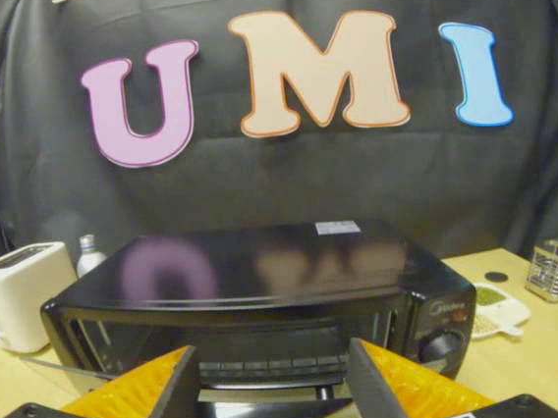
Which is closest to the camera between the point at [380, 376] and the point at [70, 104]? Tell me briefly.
Should be the point at [380, 376].
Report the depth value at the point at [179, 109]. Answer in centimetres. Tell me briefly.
It's 62.0 centimetres away.
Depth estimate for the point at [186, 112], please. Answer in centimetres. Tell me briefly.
About 62.1 centimetres from the camera.
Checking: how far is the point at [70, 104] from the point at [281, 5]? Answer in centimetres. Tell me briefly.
About 55.4 centimetres.
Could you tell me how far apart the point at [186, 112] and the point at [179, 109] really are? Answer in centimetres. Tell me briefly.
About 1.8 centimetres, straight-line.
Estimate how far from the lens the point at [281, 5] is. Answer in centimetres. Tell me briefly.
That's 56.4 centimetres.
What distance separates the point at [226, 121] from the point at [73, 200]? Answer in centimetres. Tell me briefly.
Roughly 43.6 centimetres.
